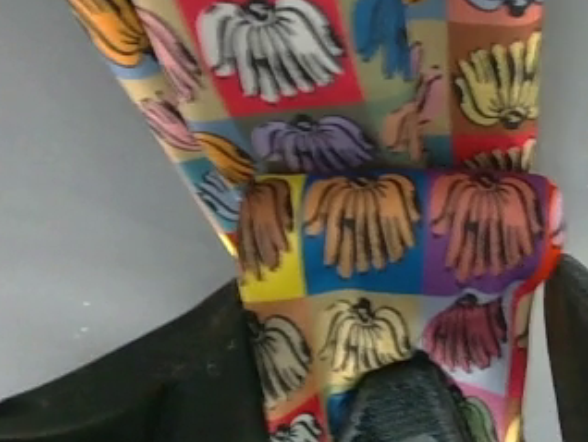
> Which would the camera see as farther away: point (230, 23) or point (557, 158)?
point (557, 158)
> Which of the two, point (442, 391) or point (490, 52), is further from the camera?
point (442, 391)
> Can you see whether point (67, 80) or point (418, 24) is farther from the camera?
point (67, 80)
> Give the depth of point (396, 359) relative to the camera.
about 11.8 centimeters
> Distance from point (67, 80) to point (396, 359)?
about 6.9 centimeters
